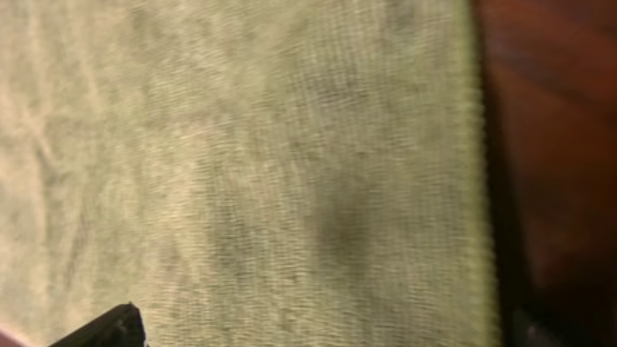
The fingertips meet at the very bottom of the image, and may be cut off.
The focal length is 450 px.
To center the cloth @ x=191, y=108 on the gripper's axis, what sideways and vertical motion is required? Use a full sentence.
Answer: It's 1.6 inches to the left and 1.2 inches up in the gripper's frame.
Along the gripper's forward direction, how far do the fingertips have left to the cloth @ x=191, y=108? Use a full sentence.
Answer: Along the gripper's pointing direction, the cloth @ x=191, y=108 lies ahead of the fingertips by 2.6 inches.
